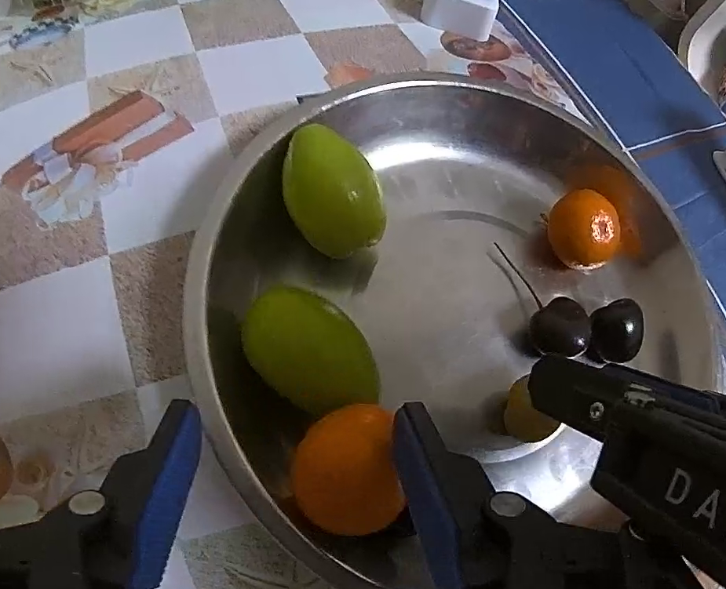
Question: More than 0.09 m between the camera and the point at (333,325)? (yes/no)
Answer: Yes

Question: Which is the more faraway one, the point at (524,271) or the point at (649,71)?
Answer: The point at (649,71)

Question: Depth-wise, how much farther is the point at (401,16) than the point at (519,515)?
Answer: 0.214 m

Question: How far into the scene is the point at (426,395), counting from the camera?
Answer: 0.188 m

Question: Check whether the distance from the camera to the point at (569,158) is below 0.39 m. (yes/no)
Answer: Yes

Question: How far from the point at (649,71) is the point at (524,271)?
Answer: 0.268 m

